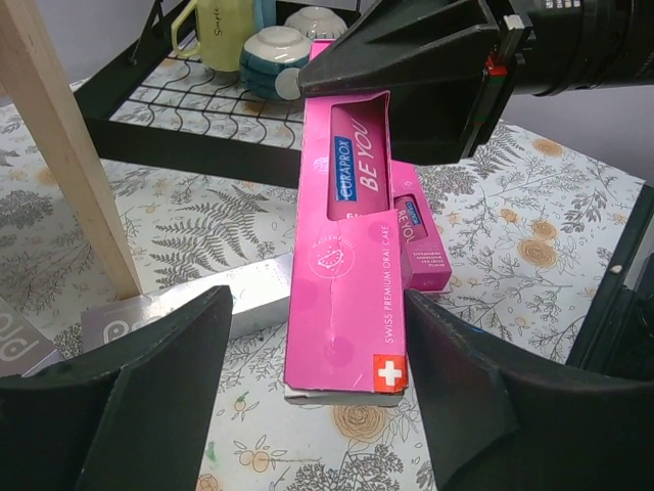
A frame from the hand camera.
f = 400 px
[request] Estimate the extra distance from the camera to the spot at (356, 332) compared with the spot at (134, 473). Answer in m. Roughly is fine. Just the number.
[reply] 0.04
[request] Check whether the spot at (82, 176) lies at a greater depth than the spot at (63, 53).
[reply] no
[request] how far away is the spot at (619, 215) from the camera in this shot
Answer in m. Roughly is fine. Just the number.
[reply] 0.47
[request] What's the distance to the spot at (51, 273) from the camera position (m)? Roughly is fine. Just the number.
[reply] 0.36
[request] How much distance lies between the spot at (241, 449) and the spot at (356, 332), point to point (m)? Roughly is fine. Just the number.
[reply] 0.20
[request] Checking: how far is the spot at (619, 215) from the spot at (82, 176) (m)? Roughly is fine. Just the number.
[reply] 0.55
